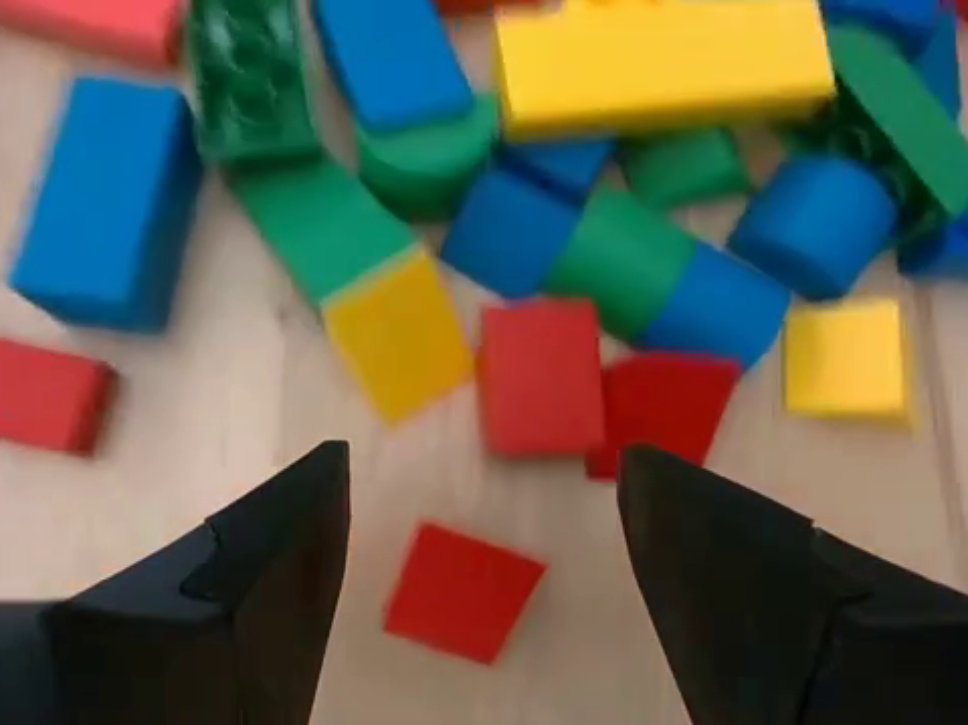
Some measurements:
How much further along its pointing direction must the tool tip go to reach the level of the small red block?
roughly 3.8 centimetres
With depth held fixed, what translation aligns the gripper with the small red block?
left by 0.1 centimetres, then down by 5.2 centimetres
